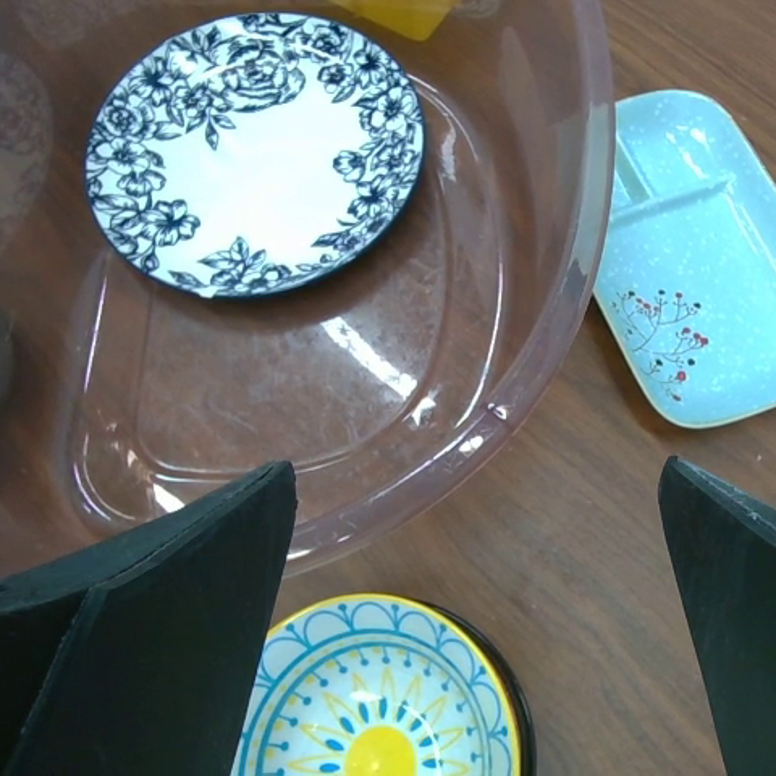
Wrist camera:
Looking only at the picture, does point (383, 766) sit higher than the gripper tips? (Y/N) N
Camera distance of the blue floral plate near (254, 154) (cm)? Roughly 41.6cm
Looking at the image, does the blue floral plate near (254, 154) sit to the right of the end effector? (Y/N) N
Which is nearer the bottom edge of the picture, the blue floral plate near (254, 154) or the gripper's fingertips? The gripper's fingertips
